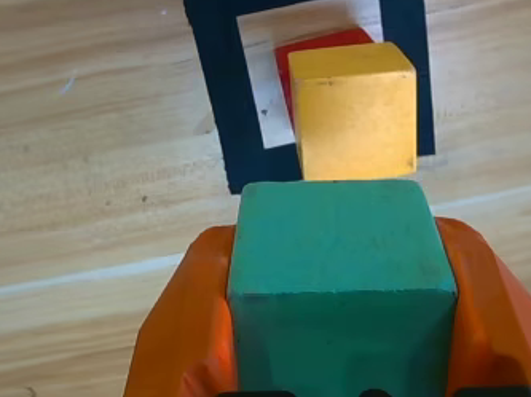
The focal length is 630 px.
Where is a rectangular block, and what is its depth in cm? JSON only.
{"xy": [354, 117], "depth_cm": 21.1}
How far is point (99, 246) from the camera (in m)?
0.315
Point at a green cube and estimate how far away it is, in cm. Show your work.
Position in the image: (340, 275)
Edge pixels: (230, 297), (456, 293)
Size in pixels = √((456 - 230)² + (297 - 293)²) = 226 px
Real size ≈ 4.0 cm
Depth = focal length × real size / size in pixels = 630 × 4.0 / 226 = 11.2 cm
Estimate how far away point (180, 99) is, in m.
0.285
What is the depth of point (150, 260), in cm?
32.1
